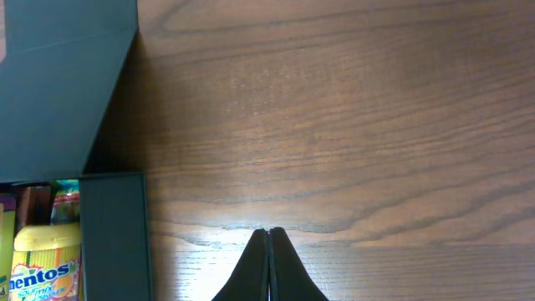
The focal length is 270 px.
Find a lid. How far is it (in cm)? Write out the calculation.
Position in the image: (38, 237)
Edge pixels: (46, 225), (48, 249)
Span in the image = √((48 − 46)² + (249 − 225)²) = 24 px
True span ≈ 2.1 cm
Depth = focal length × true span ÷ span in the image = 270 × 2.1 ÷ 24 = 23.6 cm
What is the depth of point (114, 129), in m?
0.311
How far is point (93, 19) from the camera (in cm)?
32.0
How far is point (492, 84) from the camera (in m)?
0.224
